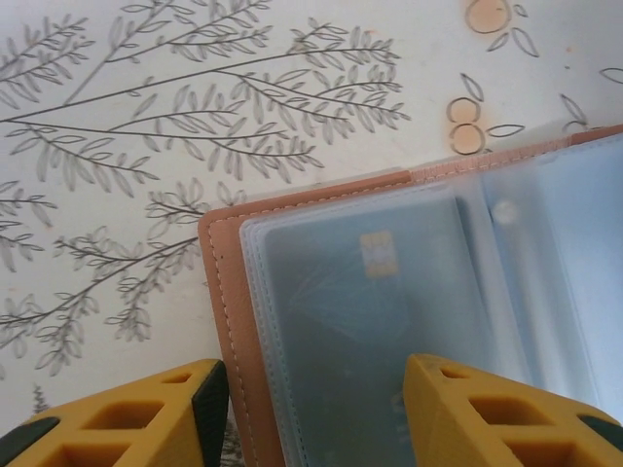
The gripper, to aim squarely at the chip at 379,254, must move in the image up.
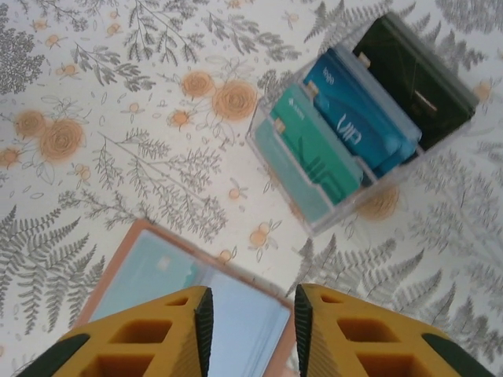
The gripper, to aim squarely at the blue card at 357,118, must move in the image up.
